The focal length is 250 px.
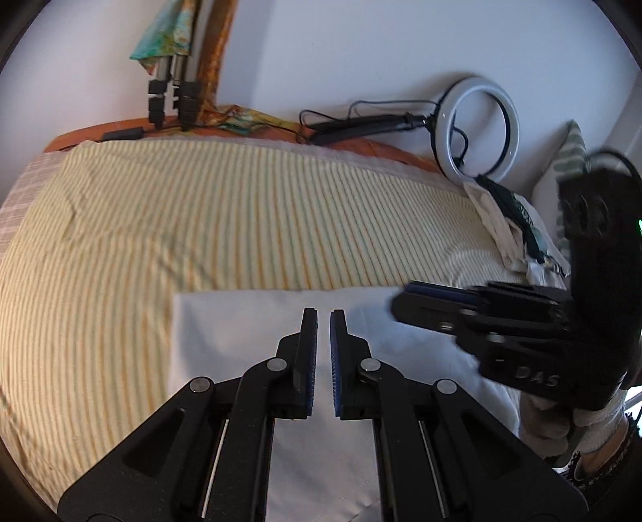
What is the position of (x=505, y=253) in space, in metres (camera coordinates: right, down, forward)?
(0.301, 0.000, 0.322)

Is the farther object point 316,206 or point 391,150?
point 391,150

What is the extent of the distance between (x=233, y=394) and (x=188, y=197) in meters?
0.191

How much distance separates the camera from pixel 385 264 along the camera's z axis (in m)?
0.232

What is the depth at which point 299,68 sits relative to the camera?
0.958 feet

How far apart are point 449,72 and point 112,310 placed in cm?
56.2

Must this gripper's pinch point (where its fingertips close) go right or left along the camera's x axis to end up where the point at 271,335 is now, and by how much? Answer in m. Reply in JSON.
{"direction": "left", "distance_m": 0.030}

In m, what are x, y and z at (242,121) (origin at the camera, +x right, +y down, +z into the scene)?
(-0.115, -0.194, 0.311)

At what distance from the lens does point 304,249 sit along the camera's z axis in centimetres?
21.2

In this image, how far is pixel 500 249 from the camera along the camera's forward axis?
333 mm

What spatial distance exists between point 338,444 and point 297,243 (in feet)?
0.524

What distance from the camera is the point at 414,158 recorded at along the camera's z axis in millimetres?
446

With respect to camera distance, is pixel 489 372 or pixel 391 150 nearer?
pixel 489 372

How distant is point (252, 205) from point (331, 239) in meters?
0.080

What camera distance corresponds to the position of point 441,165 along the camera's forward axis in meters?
0.412

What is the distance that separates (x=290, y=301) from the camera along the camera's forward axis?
0.531 ft

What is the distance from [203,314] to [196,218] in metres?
0.097

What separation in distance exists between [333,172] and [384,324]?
7.89 inches

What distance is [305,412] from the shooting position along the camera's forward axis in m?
0.066

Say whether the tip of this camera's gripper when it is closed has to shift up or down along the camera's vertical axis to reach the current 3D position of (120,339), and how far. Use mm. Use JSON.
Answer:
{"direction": "down", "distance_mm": 22}

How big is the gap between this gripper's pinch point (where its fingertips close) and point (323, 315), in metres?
0.033

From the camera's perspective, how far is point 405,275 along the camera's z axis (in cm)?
23.2

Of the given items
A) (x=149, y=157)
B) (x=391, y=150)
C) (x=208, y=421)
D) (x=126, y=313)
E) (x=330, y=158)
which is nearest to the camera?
(x=208, y=421)

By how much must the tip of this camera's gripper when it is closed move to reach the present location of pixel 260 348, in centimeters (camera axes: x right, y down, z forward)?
(-3.6, 2.2, 0.7)

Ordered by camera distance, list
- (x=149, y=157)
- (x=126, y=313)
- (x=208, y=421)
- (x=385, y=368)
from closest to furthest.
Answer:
(x=208, y=421) < (x=385, y=368) < (x=126, y=313) < (x=149, y=157)

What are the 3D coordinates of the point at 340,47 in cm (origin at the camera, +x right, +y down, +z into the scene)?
(2.9, -30.7, 27.0)

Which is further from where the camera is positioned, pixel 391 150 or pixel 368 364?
pixel 391 150
